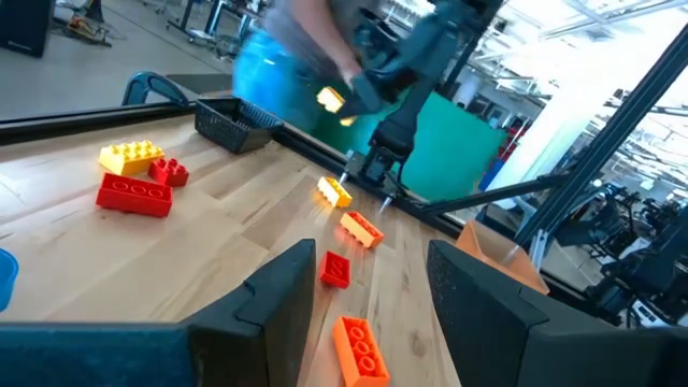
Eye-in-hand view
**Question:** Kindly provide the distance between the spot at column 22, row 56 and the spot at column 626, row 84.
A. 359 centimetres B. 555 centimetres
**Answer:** B. 555 centimetres

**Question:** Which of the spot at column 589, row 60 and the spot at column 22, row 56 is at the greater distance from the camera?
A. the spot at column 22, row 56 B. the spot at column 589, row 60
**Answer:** B. the spot at column 589, row 60

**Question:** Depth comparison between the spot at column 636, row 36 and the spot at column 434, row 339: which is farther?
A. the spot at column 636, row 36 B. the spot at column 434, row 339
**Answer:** A. the spot at column 636, row 36

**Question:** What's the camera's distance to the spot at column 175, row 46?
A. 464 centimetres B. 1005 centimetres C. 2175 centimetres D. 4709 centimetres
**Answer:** A. 464 centimetres

